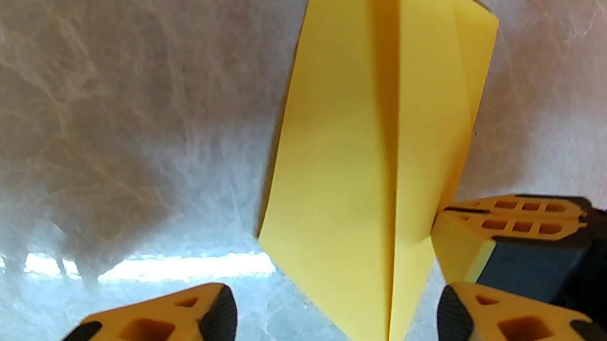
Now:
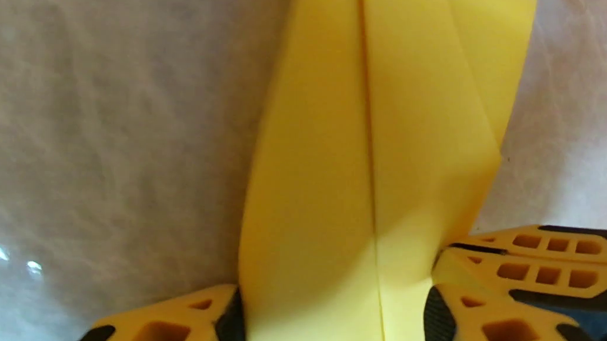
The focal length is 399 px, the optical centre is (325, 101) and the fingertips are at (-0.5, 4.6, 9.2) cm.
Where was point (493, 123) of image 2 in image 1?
[471, 111]
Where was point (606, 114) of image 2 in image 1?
[566, 100]
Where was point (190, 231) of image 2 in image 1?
[243, 177]
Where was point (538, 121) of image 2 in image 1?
[500, 104]
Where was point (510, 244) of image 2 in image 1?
[492, 206]
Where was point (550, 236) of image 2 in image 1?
[525, 200]
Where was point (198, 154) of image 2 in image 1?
[252, 120]
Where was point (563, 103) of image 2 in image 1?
[523, 89]
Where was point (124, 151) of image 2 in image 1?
[202, 118]
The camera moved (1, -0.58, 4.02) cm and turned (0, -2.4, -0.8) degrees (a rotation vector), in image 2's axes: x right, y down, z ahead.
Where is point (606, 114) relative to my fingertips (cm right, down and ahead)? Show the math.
In image 1: (566, 100)
Lens distortion: too large to triangulate
Estimated depth: about 20.2 cm
Right of the camera: about 17.8 cm
Down from the camera: about 0.8 cm
Offset = (right, down, depth) - fingertips = (17.8, 0.8, 20.2) - (-0.5, 4.6, 9.2) = (18.3, -3.8, 11.0) cm
Between the fingers? no
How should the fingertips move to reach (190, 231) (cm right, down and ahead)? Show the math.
In image 1: (243, 177)
Lens distortion: too large to triangulate
Estimated depth: about 8.3 cm
Right of the camera: about -3.1 cm
Down from the camera: about 3.0 cm
Offset = (right, down, depth) - fingertips = (-3.1, 3.0, 8.3) - (-0.5, 4.6, 9.2) = (-2.6, -1.6, -0.9) cm
Between the fingers? maybe
